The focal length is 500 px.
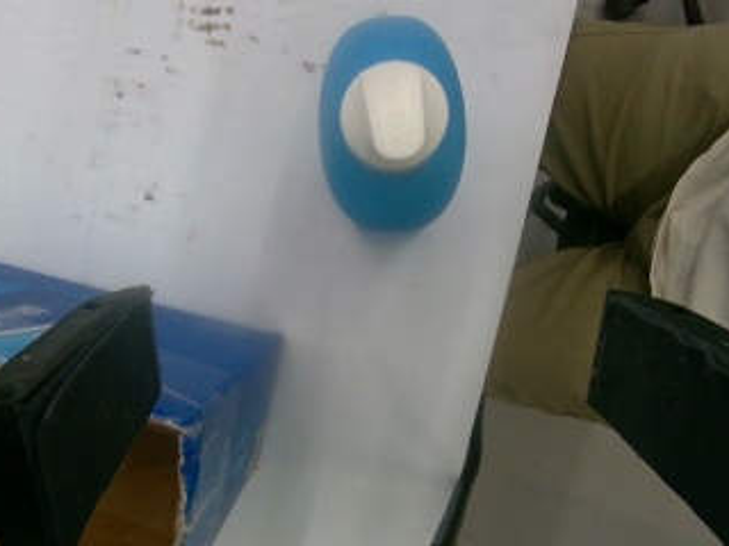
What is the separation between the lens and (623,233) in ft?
1.73

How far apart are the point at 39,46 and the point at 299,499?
14.94 inches

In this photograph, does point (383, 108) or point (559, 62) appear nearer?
point (383, 108)

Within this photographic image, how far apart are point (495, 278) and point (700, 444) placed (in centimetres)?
26.9

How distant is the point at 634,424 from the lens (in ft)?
0.29

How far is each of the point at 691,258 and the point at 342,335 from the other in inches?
11.95

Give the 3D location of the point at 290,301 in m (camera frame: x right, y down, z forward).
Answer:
(-0.052, 0.020, 0.345)

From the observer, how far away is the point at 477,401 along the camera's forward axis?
34.7 centimetres

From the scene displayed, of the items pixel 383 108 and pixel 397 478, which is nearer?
pixel 383 108

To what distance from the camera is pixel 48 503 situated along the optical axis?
0.06 m

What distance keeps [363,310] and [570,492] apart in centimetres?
84.1

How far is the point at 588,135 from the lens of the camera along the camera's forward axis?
0.47 m

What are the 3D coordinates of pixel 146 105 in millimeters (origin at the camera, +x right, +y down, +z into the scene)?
(-155, -119, 339)

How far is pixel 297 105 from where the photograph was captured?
337mm

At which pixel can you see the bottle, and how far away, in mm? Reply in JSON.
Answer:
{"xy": [392, 123], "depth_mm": 142}

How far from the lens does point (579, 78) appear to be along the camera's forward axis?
1.506 ft

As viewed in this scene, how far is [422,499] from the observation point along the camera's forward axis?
351 mm

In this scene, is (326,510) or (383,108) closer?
(383,108)
